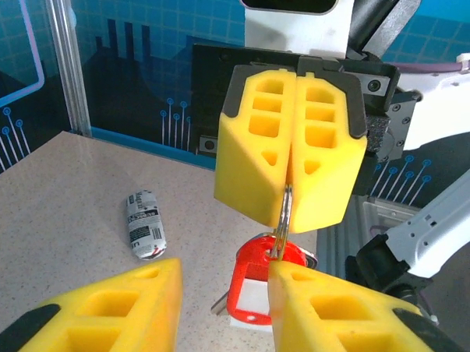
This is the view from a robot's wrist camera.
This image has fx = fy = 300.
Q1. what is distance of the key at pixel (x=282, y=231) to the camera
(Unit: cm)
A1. The camera sees the key at pixel (x=282, y=231) at a depth of 8.6 centimeters.

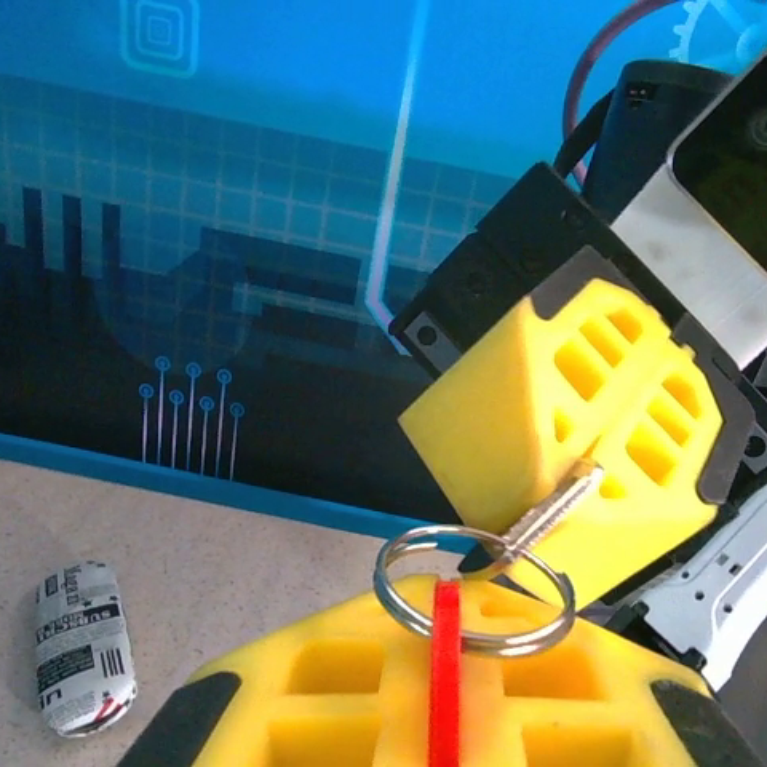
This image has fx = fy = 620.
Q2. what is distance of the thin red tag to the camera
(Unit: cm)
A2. The camera sees the thin red tag at a depth of 6.2 centimeters.

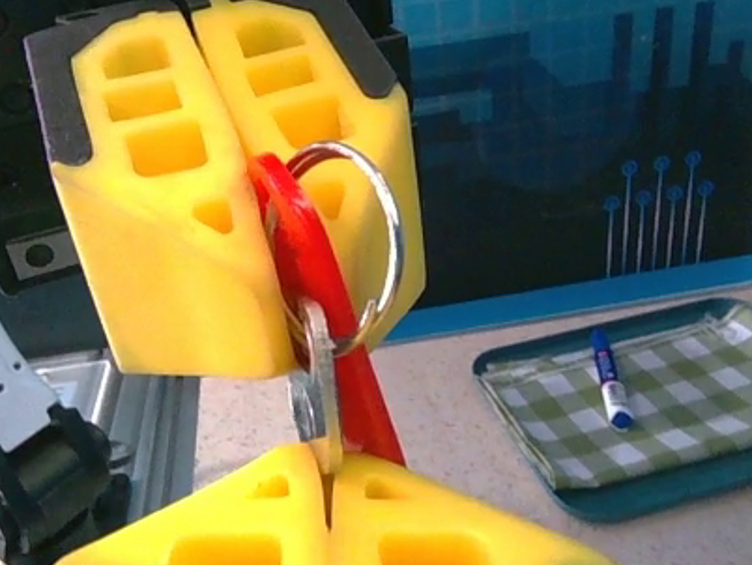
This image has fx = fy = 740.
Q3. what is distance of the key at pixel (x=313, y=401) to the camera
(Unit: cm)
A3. The camera sees the key at pixel (x=313, y=401) at a depth of 8.8 centimeters.

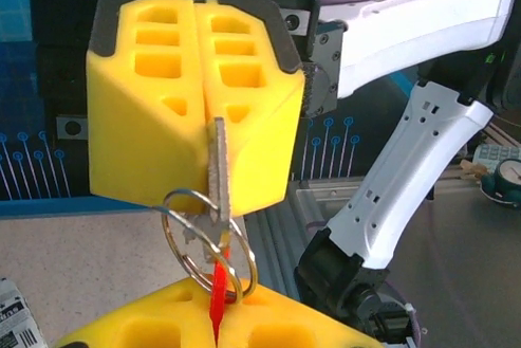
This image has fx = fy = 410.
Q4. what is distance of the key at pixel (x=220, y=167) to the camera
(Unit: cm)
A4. The camera sees the key at pixel (x=220, y=167) at a depth of 7.1 centimeters.

